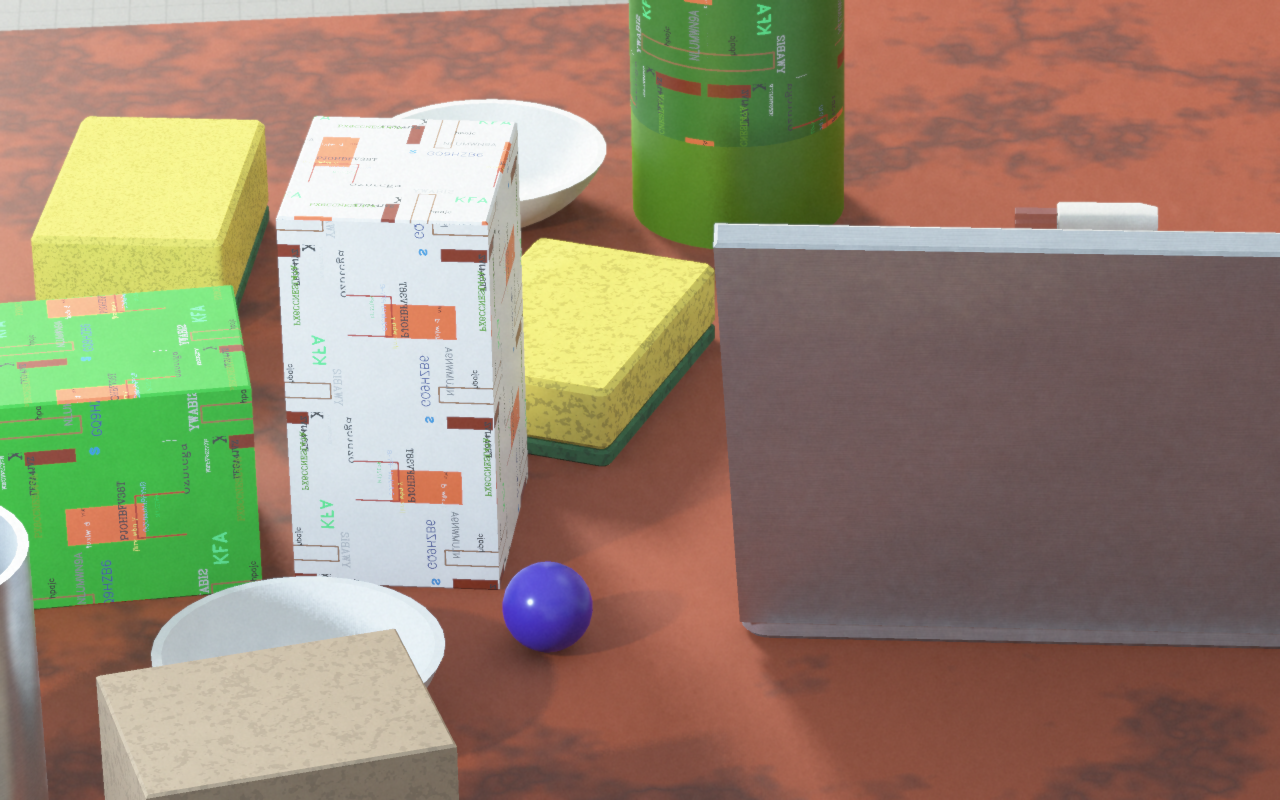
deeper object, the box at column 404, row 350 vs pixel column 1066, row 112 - pixel column 1066, row 112
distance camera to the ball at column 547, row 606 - 1.63 meters
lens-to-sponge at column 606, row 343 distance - 1.77 meters
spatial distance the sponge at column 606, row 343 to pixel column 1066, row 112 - 0.29 meters
